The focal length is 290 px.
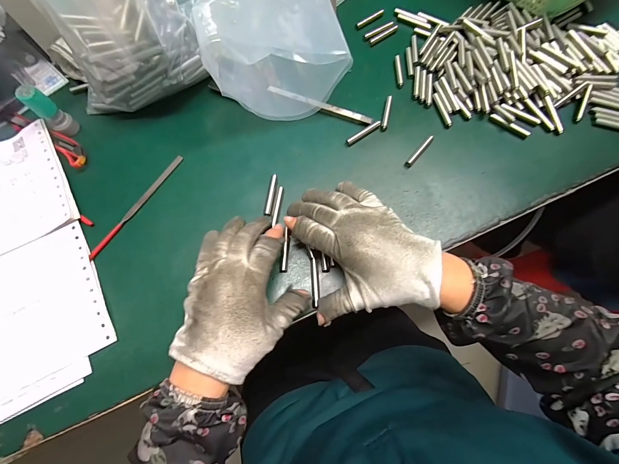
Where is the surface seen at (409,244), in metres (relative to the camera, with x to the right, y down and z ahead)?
(0.086, 0.010, 0.249)

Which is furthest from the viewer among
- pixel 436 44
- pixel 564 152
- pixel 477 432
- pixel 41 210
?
pixel 436 44

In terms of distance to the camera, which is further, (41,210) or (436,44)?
(436,44)

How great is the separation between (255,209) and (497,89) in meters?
0.326

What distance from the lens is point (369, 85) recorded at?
375 millimetres

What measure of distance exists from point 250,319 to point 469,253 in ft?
2.805

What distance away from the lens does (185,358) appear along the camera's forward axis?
22.5 cm

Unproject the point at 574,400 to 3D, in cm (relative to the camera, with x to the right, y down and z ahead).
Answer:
(21.6, 13.7, 23.6)

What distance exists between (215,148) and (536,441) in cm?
39.6

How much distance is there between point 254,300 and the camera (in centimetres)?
24.2

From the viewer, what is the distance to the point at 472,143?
13.74 inches

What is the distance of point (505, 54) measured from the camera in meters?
0.354

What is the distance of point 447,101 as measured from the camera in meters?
0.358

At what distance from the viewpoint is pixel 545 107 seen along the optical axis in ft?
1.148

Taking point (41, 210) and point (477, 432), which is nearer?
point (477, 432)

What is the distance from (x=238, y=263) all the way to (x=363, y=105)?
0.251 meters

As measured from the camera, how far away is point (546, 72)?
1.171 ft

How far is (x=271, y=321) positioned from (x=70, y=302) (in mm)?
203

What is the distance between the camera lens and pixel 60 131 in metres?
0.340

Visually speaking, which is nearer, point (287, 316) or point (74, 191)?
point (287, 316)

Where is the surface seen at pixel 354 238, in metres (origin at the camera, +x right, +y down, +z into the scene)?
(0.039, 0.006, 0.251)

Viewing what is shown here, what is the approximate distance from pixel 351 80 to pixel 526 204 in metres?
0.255

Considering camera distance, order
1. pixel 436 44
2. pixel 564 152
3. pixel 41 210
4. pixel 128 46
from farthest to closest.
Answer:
pixel 436 44
pixel 564 152
pixel 41 210
pixel 128 46
